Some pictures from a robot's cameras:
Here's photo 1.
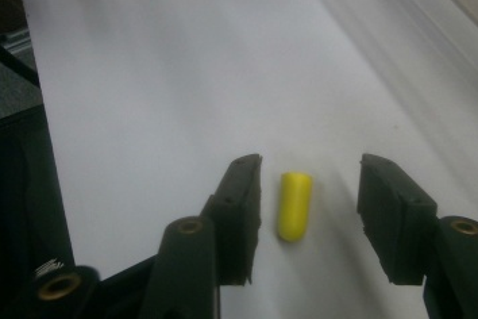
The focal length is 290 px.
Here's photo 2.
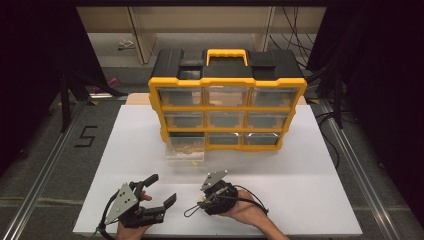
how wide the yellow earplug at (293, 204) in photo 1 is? 1.1 centimetres.
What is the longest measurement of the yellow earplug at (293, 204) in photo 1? 2.6 centimetres.
